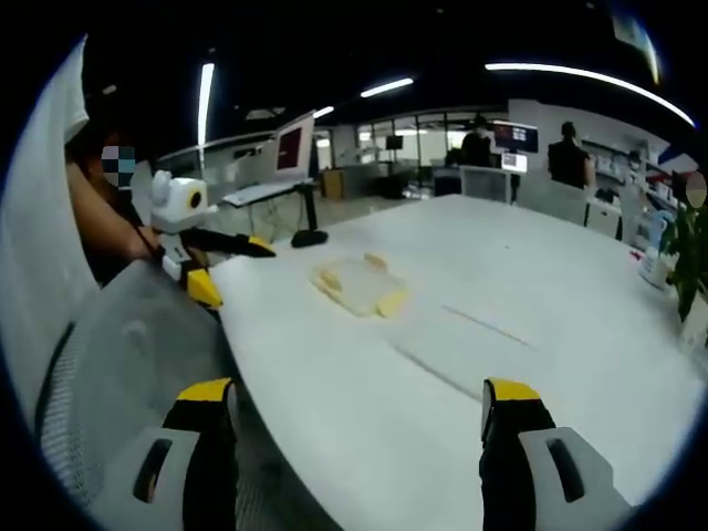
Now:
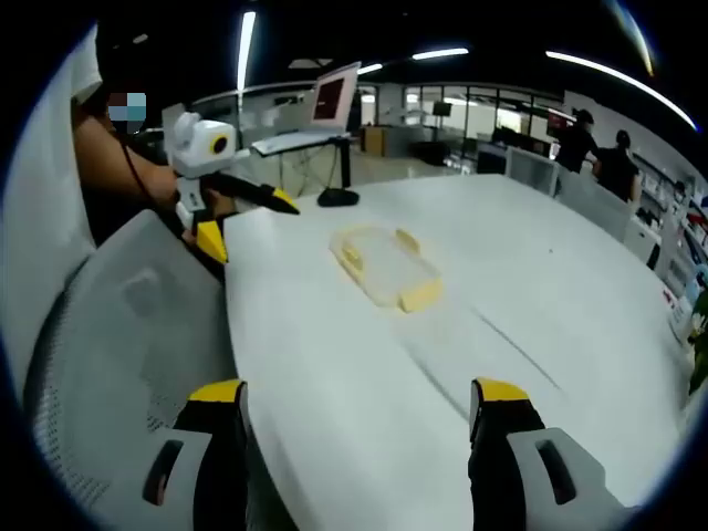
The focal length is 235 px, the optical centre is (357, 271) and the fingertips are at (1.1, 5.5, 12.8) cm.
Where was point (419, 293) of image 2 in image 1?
[391, 301]
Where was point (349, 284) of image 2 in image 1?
[330, 305]
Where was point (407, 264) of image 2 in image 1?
[379, 281]
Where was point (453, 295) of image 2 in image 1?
[422, 298]
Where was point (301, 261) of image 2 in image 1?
[286, 294]
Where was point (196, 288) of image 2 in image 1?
[196, 325]
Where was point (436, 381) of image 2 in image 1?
[423, 363]
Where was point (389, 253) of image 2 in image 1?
[363, 275]
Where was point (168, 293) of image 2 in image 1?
[166, 334]
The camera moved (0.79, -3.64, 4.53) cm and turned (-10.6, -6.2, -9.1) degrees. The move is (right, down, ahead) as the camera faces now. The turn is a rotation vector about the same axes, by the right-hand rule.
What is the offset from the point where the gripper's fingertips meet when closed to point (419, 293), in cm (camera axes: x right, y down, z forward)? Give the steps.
Match in image 1: (391, 301)
Lens distortion: small
Corrected for the turn = (391, 301) rotated by (10.6, 6.2, 9.1) degrees = (415, 265)
Disparity in y = 265 − 293 = -28 px
Pixels from centre = 265 − 271 = -6 px
Depth = (focal length × move down − pixels from centre × move ahead) / disparity = (235 × (-3.64) − (-6) × 4.53) / (-28) = (-855.4 − (-27.18)) / (-28) = -828.22 / (-28) = 29.6 cm
Right of the camera ≈ 8.0 cm
Down from the camera ≈ 2.8 cm
Offset = (right, down, depth) − fingertips = (8.0, 2.8, 29.6) − (1.1, 5.5, 12.8) = (6.9, -2.7, 16.8) cm
Between the fingers? no
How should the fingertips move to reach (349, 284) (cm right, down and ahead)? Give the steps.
Match in image 1: (330, 305)
Lens distortion: small
Corrected for the turn = (330, 305) rotated by (10.6, 6.2, 9.1) degrees = (354, 259)
Disparity in y = 259 − 284 = -25 px
Pixels from centre = 259 − 271 = -12 px
Depth = (focal length × move down − pixels from centre × move ahead) / disparity = (235 × (-3.64) − (-12) × 4.53) / (-25) = (-855.4 − (-54.36)) / (-25) = -801.04 / (-25) = 32.0 cm
Right of the camera = (x − centre x) × depth / focal length = (349 − 357) × 32.0 / 235 = -1.1 cm
Down from the camera = (y − centre y) × depth / focal length = (284 − 271) × 32.0 / 235 = 1.8 cm
Offset = (right, down, depth) − fingertips = (-1.1, 1.8, 32.0) − (1.1, 5.5, 12.8) = (-2.2, -3.7, 19.2) cm
Between the fingers? no
